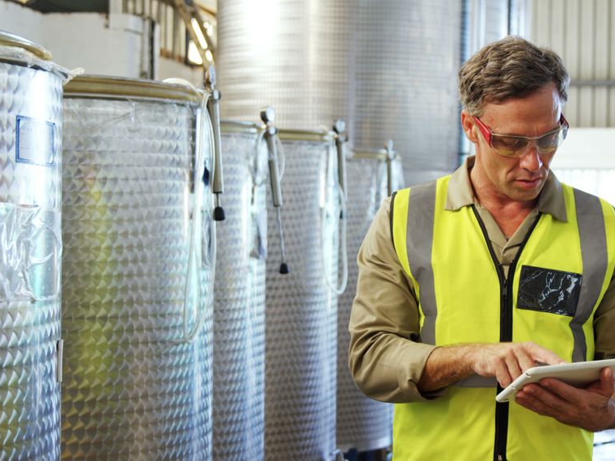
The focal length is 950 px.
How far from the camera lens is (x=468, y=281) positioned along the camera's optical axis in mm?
1885

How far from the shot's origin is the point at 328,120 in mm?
5624

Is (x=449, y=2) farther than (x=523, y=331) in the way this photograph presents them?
Yes

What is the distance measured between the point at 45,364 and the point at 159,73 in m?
6.21

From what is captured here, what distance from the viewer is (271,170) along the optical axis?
371 cm

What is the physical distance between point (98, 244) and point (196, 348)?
49 centimetres

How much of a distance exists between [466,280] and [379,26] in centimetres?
391

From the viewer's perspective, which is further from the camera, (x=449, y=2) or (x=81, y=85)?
(x=449, y=2)

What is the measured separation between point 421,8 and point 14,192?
4.04m

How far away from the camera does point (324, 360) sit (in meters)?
4.46

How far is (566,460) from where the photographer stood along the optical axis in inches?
74.1

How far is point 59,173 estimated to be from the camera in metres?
2.21

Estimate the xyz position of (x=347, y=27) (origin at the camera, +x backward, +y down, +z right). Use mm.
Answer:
(-5566, -1189, 235)

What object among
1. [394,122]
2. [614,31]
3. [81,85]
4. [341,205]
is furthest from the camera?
[614,31]

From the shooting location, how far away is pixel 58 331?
2.27 metres

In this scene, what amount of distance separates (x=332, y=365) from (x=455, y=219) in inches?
107

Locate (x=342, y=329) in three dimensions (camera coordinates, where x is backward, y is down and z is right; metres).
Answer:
(-5.15, 0.54, 0.19)

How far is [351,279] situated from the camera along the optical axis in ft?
16.9

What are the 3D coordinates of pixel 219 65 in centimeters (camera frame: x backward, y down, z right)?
(-589, -102, -54)

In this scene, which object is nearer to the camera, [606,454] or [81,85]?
[81,85]

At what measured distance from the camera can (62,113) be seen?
2.45m

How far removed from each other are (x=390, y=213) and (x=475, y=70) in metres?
0.35

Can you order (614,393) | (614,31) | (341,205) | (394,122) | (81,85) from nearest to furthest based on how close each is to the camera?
(614,393)
(81,85)
(341,205)
(394,122)
(614,31)
